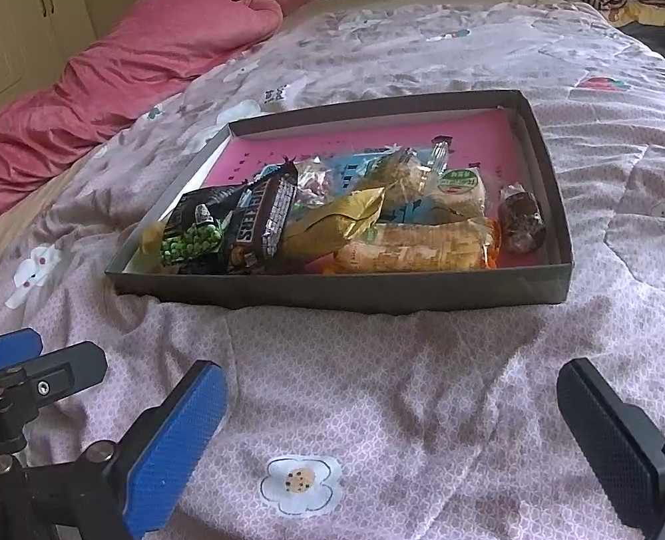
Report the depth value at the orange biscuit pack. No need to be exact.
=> about 0.21 meters
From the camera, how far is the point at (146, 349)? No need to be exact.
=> about 0.24 meters
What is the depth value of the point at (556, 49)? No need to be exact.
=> about 0.51 meters
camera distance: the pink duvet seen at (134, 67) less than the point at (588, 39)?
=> no
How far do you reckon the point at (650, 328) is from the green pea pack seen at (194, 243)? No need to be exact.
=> about 0.26 meters
